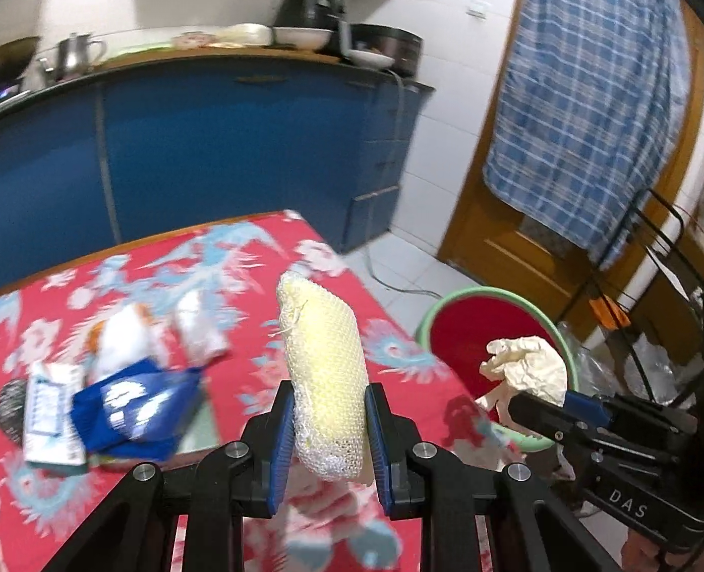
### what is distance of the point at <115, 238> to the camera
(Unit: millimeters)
497

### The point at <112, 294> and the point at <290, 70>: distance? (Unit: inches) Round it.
26

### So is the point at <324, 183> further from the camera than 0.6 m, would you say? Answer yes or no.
Yes.

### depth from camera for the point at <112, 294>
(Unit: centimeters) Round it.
26

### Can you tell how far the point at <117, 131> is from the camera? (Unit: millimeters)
390

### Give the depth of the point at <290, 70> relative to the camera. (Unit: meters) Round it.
0.62

